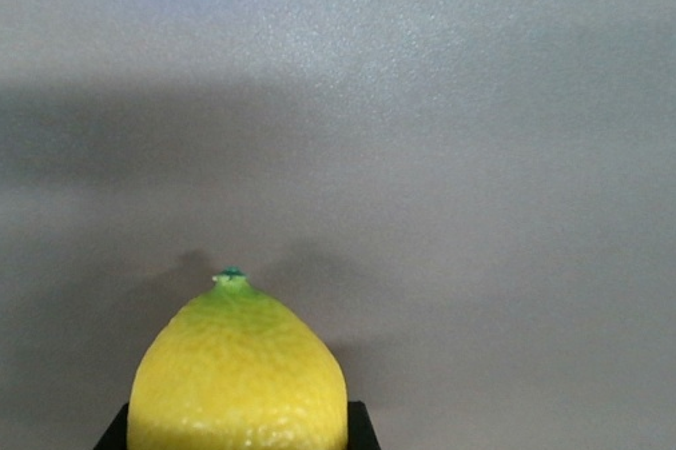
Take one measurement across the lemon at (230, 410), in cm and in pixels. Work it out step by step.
Actual size ≈ 5.4 cm
Edge pixels: (128, 410), (346, 410)
Size in the image = 346 - 128 = 218 px
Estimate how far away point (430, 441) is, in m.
0.191
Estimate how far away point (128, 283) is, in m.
0.167
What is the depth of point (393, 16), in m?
0.150
